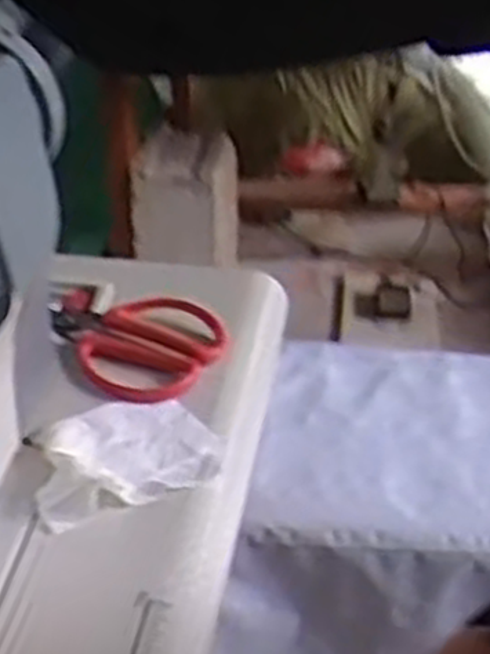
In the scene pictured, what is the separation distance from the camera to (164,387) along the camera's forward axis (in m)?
0.708

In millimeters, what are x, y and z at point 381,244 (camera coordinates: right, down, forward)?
(302, -180, 2394)

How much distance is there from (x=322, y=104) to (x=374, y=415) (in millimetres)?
1450

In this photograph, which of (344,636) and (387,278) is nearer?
(344,636)

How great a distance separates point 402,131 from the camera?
6.594 feet

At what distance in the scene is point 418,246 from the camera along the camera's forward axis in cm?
227.5

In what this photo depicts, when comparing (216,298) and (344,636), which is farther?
(344,636)

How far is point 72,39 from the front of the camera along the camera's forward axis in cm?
168.1

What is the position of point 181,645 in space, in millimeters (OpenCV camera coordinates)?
(-33, 166, 542)

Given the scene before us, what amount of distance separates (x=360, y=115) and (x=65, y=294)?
1702 millimetres

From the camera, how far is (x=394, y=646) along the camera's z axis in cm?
97.2

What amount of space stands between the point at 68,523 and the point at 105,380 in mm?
140

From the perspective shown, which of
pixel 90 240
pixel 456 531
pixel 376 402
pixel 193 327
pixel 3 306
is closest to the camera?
pixel 3 306

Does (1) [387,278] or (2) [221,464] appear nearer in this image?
(2) [221,464]

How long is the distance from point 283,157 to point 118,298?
153.7 cm

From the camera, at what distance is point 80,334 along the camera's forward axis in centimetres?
76.3

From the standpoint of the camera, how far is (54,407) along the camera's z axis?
70.0cm

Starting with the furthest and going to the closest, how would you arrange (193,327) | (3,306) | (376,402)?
(376,402) → (193,327) → (3,306)

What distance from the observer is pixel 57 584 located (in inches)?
21.92

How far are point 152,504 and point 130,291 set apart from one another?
0.787ft

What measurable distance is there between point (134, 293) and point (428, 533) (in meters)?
0.333

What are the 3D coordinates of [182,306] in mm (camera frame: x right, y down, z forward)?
(-46, -14, 775)

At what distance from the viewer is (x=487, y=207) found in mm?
2037
